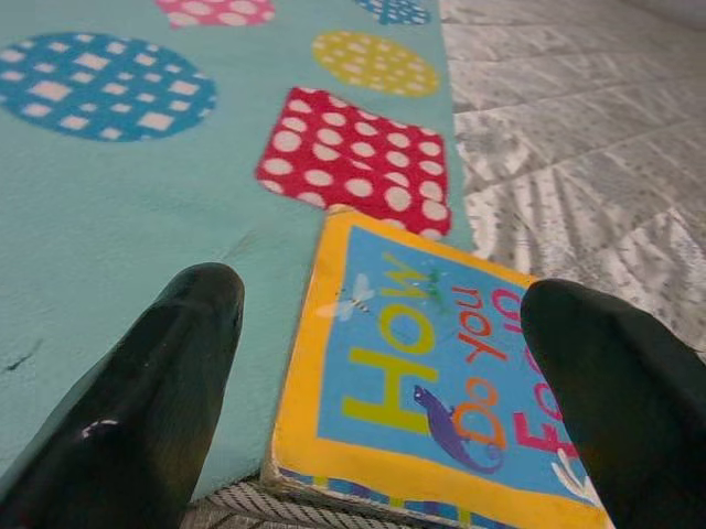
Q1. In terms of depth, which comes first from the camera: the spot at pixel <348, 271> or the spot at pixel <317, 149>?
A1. The spot at pixel <348, 271>, by the look of it.

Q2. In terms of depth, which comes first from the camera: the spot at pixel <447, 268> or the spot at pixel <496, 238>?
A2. The spot at pixel <447, 268>, by the look of it.

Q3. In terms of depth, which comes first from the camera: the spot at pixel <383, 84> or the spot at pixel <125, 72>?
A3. The spot at pixel <125, 72>, by the look of it.

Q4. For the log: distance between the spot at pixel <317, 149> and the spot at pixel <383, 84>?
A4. I'd say 5.8 inches.

